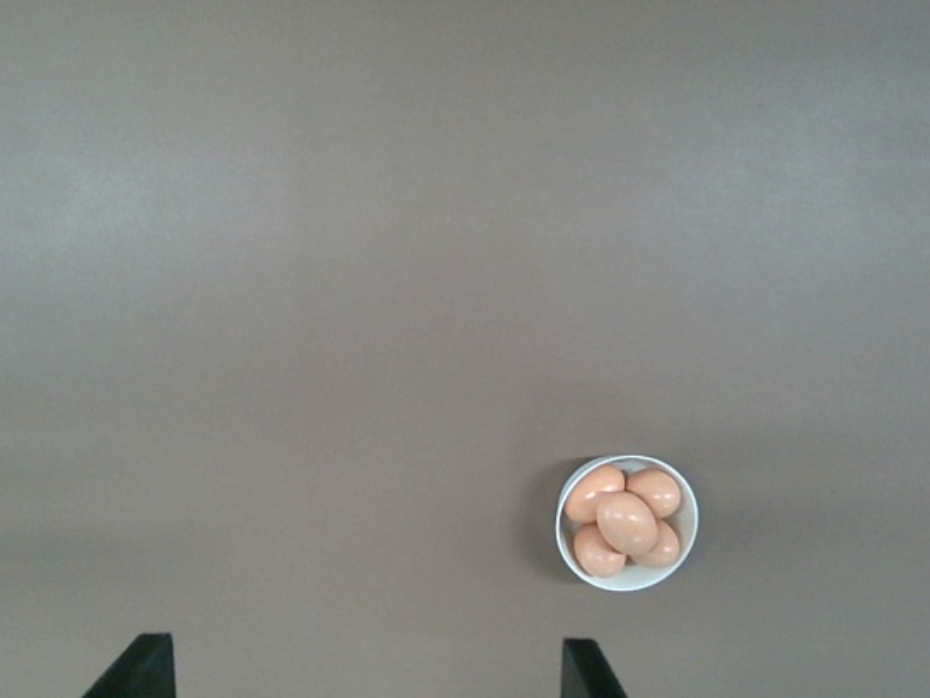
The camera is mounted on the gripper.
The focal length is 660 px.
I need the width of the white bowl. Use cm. Around 11.6 cm across.
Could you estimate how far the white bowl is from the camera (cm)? Approximately 56.1 cm.
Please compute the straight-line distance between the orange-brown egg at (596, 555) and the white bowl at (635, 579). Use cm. Estimated: 4.8 cm.
